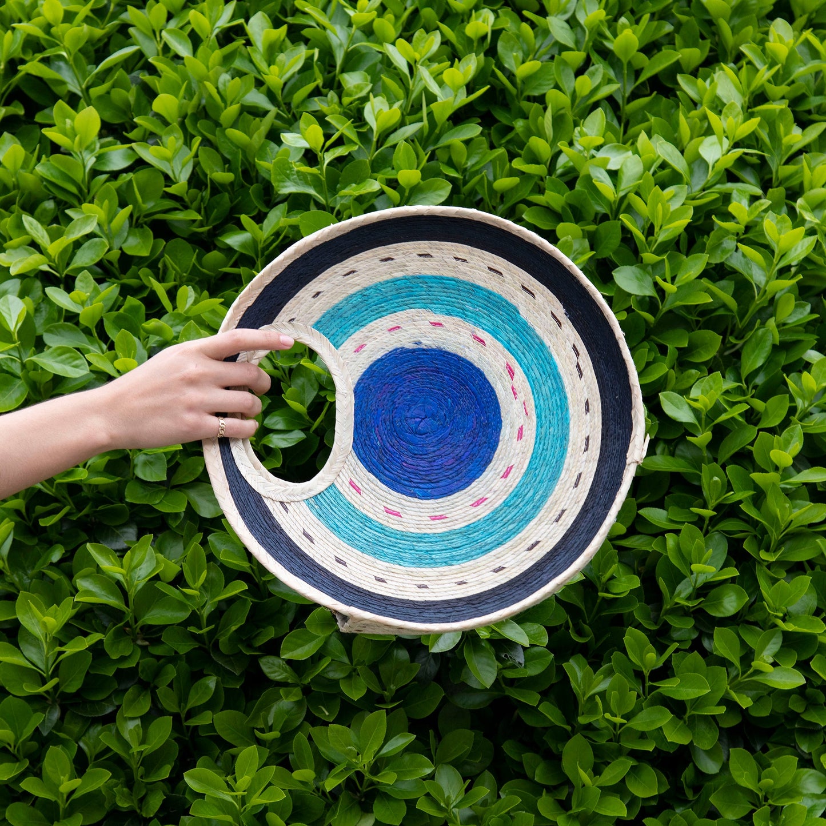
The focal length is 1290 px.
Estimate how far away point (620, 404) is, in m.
1.029
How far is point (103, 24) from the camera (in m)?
1.281
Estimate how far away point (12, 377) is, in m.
1.065
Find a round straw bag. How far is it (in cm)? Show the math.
Position in the image: (439, 421)
Endpoints: (406, 633), (471, 210)
Span in pixels = sqrt((471 - 406)**2 + (633 - 210)**2) = 428 px
Physical span ~ 36.0 cm
Distance = focal length * physical span / span in pixels = 1290 * 36.0 / 428 = 108.5 cm
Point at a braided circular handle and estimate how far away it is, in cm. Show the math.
Position in the image: (340, 432)
Endpoints: (284, 501), (324, 336)
Span in pixels = sqrt((324 - 284)**2 + (501 - 336)**2) = 170 px
Physical span ~ 14.3 cm
Distance = focal length * physical span / span in pixels = 1290 * 14.3 / 170 = 108.5 cm
